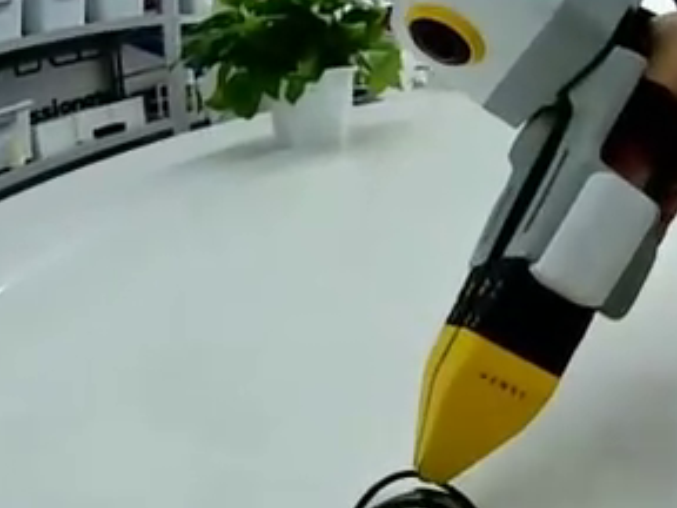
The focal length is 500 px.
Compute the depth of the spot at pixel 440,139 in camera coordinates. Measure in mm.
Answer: approx. 768 millimeters
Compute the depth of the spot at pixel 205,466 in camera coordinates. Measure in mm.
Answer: approx. 178 millimeters
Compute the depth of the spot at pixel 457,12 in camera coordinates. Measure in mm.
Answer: approx. 133 millimeters
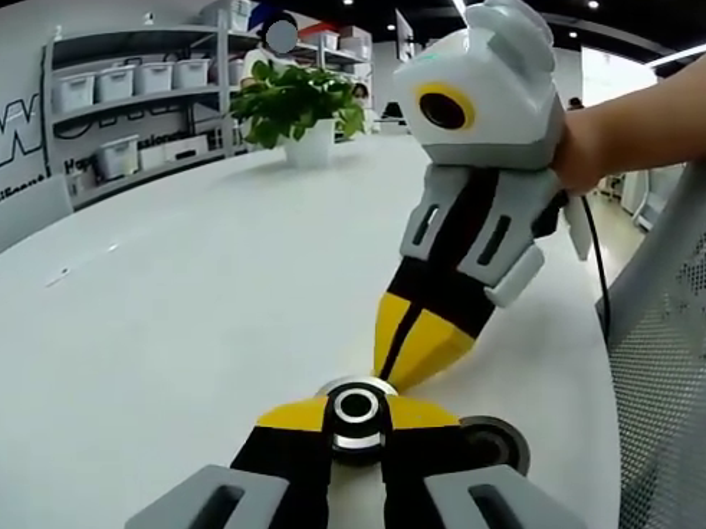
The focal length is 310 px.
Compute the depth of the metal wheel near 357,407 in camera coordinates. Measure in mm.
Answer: approx. 122 millimeters
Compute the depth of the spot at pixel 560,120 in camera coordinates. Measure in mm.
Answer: approx. 110 millimeters
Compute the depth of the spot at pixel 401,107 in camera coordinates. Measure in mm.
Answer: approx. 132 millimeters
